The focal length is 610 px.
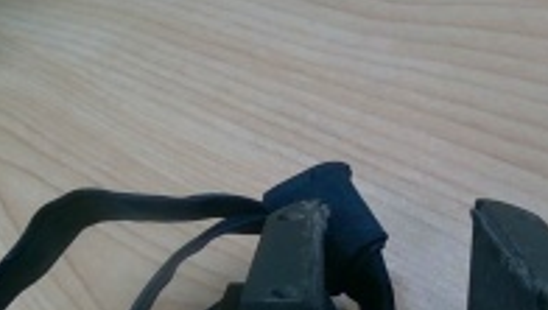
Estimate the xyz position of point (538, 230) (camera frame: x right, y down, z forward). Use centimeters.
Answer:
(3.8, 1.1, 8.3)

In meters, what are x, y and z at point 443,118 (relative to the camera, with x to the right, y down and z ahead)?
(0.043, -0.009, 0.152)

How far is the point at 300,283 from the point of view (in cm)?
7.3

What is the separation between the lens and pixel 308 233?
8.6cm

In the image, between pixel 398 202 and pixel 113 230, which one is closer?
pixel 398 202

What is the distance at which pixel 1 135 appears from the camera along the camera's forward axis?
0.227m

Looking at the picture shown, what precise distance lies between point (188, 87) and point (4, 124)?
2.91 inches

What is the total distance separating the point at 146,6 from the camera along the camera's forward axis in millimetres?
252

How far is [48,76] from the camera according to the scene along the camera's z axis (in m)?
0.242

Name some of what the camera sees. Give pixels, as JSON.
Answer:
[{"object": "dark bow tie", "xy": [334, 305]}]

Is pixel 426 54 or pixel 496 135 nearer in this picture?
pixel 496 135

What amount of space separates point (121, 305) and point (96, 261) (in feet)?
0.061

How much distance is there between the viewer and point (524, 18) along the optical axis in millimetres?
166

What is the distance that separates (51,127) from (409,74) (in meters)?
0.123

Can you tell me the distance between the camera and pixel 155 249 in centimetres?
15.8

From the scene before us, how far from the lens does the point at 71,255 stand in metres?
0.169

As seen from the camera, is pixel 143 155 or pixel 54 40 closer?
pixel 143 155

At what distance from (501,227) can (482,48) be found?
0.303 ft
